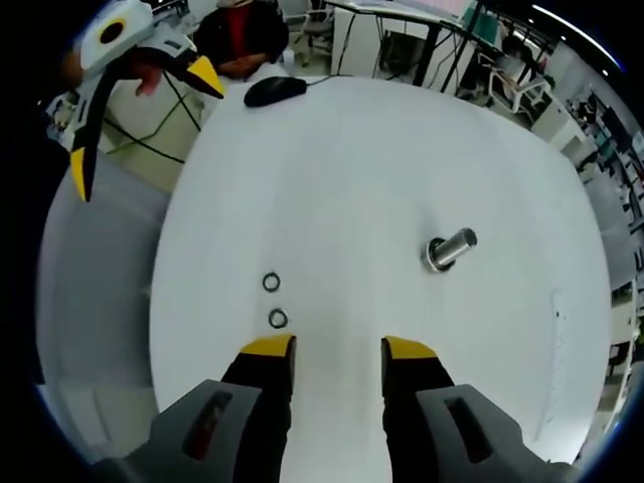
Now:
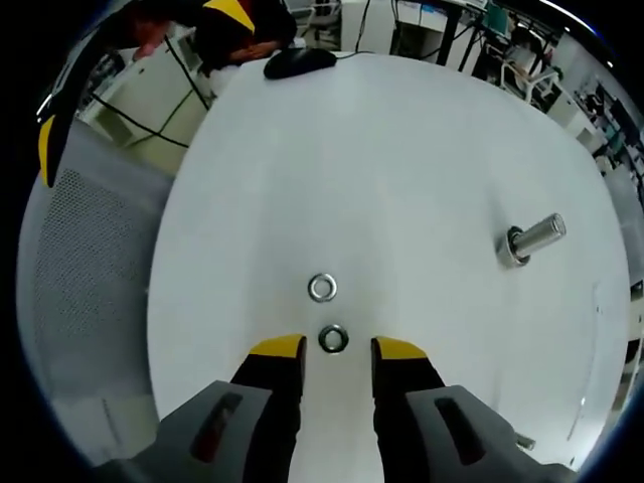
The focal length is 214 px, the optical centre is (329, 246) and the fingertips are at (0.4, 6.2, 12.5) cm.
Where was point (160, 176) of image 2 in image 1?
[158, 193]
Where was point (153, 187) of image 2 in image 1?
[152, 202]
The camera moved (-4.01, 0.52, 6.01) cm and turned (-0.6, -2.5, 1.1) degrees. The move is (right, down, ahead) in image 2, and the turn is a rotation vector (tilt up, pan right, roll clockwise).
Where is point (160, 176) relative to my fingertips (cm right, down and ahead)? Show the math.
Match in image 1: (158, 193)
Lens distortion: too large to triangulate
Depth ≈ 17.0 cm
Right of the camera ≈ -18.5 cm
Down from the camera ≈ -7.7 cm
Offset = (right, down, depth) − fingertips = (-18.5, -7.7, 17.0) − (0.4, 6.2, 12.5) = (-18.9, -13.9, 4.5) cm
Is that point where the fingertips would close? no
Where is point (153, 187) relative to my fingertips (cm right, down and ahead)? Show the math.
Match in image 1: (152, 202)
Lens distortion: too large to triangulate
Depth ≈ 16.3 cm
Right of the camera ≈ -18.7 cm
Down from the camera ≈ -6.3 cm
Offset = (right, down, depth) − fingertips = (-18.7, -6.3, 16.3) − (0.4, 6.2, 12.5) = (-19.1, -12.5, 3.8) cm
Is that point where the fingertips would close? no
